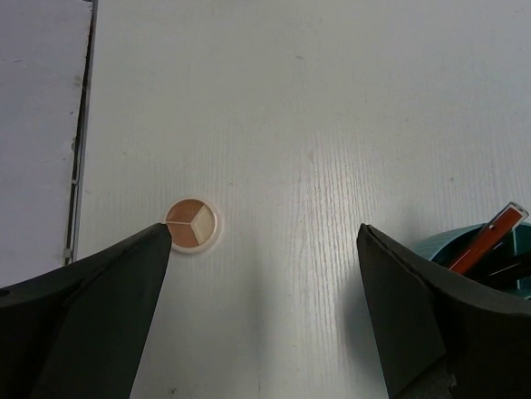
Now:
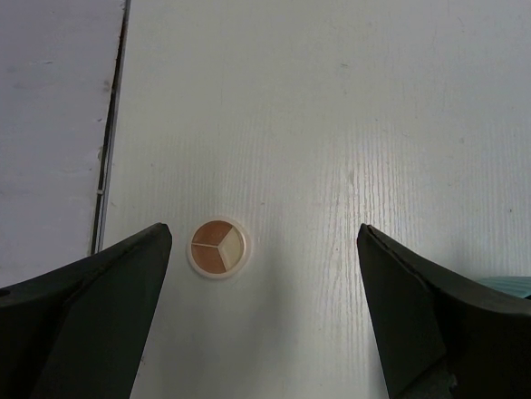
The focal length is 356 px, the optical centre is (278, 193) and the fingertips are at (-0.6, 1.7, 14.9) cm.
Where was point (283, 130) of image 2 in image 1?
[247, 117]
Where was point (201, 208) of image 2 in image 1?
[173, 189]
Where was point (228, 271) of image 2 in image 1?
[201, 245]
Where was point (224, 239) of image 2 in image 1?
[196, 216]
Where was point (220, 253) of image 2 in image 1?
[193, 229]
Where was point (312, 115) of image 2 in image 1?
[273, 103]
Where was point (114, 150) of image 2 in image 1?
[87, 141]
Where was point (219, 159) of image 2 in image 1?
[188, 144]
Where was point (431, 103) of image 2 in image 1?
[379, 89]
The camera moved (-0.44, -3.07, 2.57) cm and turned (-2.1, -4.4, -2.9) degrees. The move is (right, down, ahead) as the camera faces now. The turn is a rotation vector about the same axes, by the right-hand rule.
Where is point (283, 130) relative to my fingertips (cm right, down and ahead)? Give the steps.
Match in image 1: (247, 117)
Lens distortion: small
Without the rotation = (247, 117) rotated by (2.1, 4.4, 2.9) degrees = (278, 103)
Parallax in y = 103 − 130 = -27 px
Pixels from centre = 103 − 193 = -90 px
Depth = (focal length × move down − pixels from centre × move ahead) ÷ parallax = (356 × (-3.07) − (-90) × 2.57) ÷ (-27) = (-1092.92 − (-231.3)) ÷ (-27) = -861.62 ÷ (-27) = 31.9 cm
Right of the camera = (x − centre x) × depth ÷ focal length = (283 − 278) × 31.9 ÷ 356 = 0.4 cm
Down from the camera = (y − centre y) × depth ÷ focal length = (130 − 193) × 31.9 ÷ 356 = -5.6 cm
Offset = (right, down, depth) − fingertips = (0.4, -5.6, 31.9) − (-0.6, 1.7, 14.9) = (1.0, -7.3, 17.0) cm
Between the fingers? no
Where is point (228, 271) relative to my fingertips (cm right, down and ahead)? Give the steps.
Match in image 1: (201, 245)
Lens distortion: small
Without the rotation = (201, 245) rotated by (2.1, 4.4, 2.9) degrees = (227, 228)
Parallax in y = 228 − 271 = -43 px
Pixels from centre = 228 − 193 = 35 px
Depth = (focal length × move down − pixels from centre × move ahead) ÷ parallax = (356 × (-3.07) − 35 × 2.57) ÷ (-43) = (-1092.92 − 89.95) ÷ (-43) = -1182.87 ÷ (-43) = 27.5 cm
Right of the camera = (x − centre x) × depth ÷ focal length = (228 − 278) × 27.5 ÷ 356 = -3.9 cm
Down from the camera = (y − centre y) × depth ÷ focal length = (271 − 193) × 27.5 ÷ 356 = 6.0 cm
Offset = (right, down, depth) − fingertips = (-3.9, 6.0, 27.5) − (-0.6, 1.7, 14.9) = (-3.3, 4.3, 12.6) cm
Between the fingers? no
